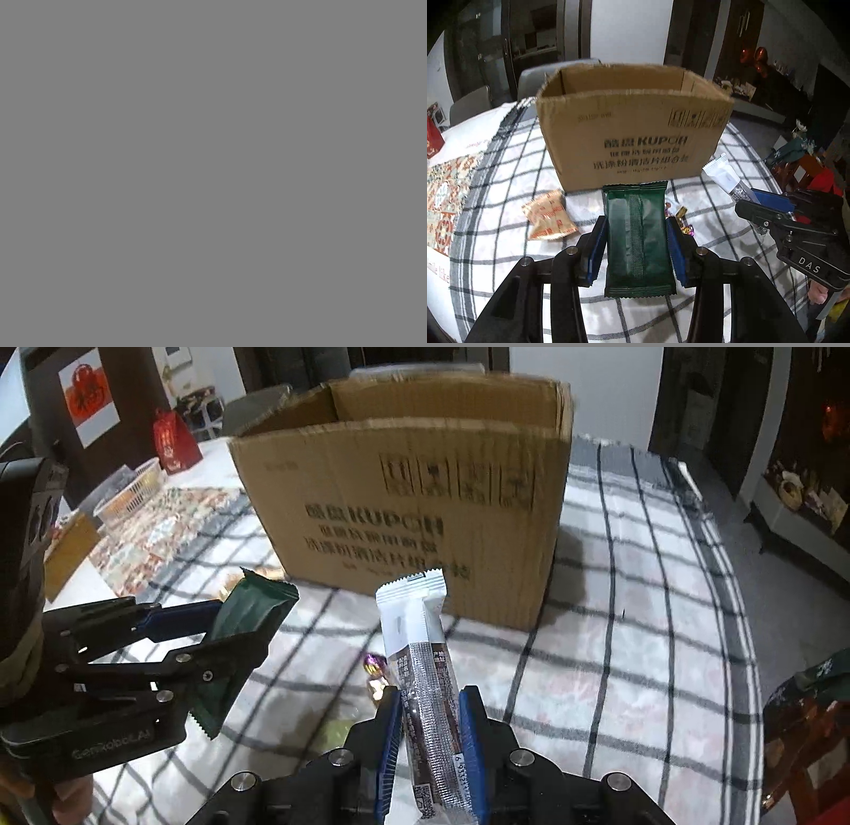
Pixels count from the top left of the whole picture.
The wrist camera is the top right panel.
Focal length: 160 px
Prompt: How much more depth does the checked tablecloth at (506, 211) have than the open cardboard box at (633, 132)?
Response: 1.1 inches, approximately.

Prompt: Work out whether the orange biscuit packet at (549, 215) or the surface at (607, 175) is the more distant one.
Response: The surface at (607, 175) is the more distant one.

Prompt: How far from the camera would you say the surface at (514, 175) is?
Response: About 9.7 inches from the camera.

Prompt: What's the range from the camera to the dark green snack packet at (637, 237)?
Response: Close to 4.4 inches.

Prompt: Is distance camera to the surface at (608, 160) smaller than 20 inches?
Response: Yes.

